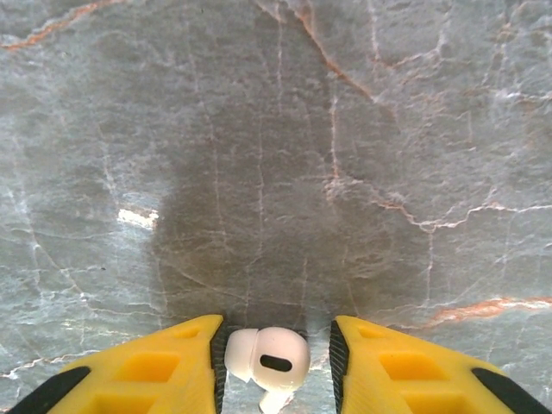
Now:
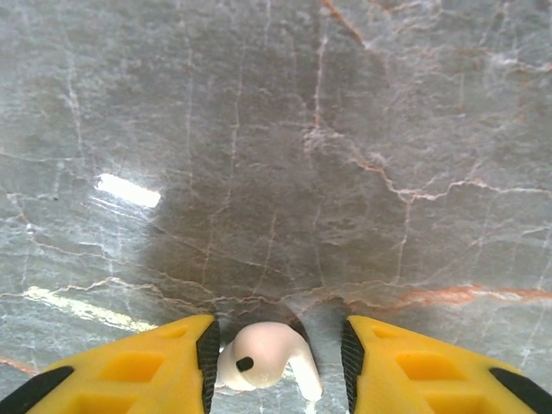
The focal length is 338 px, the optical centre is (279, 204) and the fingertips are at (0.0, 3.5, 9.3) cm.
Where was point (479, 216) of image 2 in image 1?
[501, 236]
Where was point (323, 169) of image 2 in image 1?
[346, 213]
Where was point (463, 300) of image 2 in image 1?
[494, 313]
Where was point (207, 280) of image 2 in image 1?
[249, 323]
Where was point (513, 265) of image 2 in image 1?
[539, 276]
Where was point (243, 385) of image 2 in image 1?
out of view
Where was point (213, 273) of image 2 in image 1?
[254, 316]
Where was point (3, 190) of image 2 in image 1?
[56, 266]
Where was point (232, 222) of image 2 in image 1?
[266, 269]
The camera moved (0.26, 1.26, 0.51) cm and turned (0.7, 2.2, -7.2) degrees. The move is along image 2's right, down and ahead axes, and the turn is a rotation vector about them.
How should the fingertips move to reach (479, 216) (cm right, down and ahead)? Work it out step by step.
Match in image 1: (501, 236)
Lens distortion: small
Corrected for the turn = (501, 236) rotated by (-0.7, -2.2, 7.2) degrees = (477, 266)
Parallax in y = 266 - 216 = 50 px
Pixels from centre = 266 - 204 = 62 px
Depth = (focal length * move down - pixels from centre * move ahead) / parallax = (338 * 1.26 - 62 * 0.51) / 50 = (425.88 - 31.62) / 50 = 394.26 / 50 = 7.9 cm
Right of the camera = (x - centre x) * depth / focal length = (479 - 279) * 7.9 / 338 = 4.7 cm
Down from the camera = (y - centre y) * depth / focal length = (216 - 204) * 7.9 / 338 = 0.3 cm
Offset = (right, down, depth) - fingertips = (4.7, 0.3, 7.9) - (0.0, 3.5, 9.3) = (4.7, -3.2, -1.4) cm
Between the fingers? no
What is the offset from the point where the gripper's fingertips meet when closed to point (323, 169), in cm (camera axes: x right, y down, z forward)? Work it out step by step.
Match in image 1: (346, 213)
Lens distortion: small
Corrected for the turn = (346, 213) rotated by (-0.7, -2.2, 7.2) degrees = (331, 225)
Parallax in y = 225 - 169 = 56 px
Pixels from centre = 225 - 204 = 21 px
Depth = (focal length * move down - pixels from centre * move ahead) / parallax = (338 * 1.26 - 21 * 0.51) / 56 = (425.88 - 10.71) / 56 = 415.17 / 56 = 7.4 cm
Right of the camera = (x - centre x) * depth / focal length = (323 - 279) * 7.4 / 338 = 1.0 cm
Down from the camera = (y - centre y) * depth / focal length = (169 - 204) * 7.4 / 338 = -0.8 cm
Offset = (right, down, depth) - fingertips = (1.0, -0.8, 7.4) - (0.0, 3.5, 9.3) = (1.0, -4.3, -1.9) cm
Between the fingers? no
